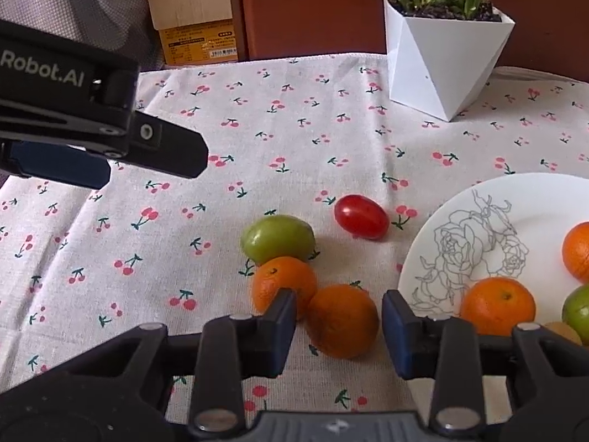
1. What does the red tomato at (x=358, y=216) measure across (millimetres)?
I'd put it at 21 millimetres.
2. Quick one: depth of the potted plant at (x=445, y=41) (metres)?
I'd say 0.262 metres.
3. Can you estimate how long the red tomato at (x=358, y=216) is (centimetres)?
Around 3.1 centimetres long.
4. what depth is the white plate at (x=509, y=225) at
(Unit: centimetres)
I'd say 21.4 centimetres.
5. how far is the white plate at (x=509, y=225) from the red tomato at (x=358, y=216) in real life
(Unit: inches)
Best guess: 3.3 inches.
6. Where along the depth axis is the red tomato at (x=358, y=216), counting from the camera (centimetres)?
Somewhere near 21.4 centimetres.
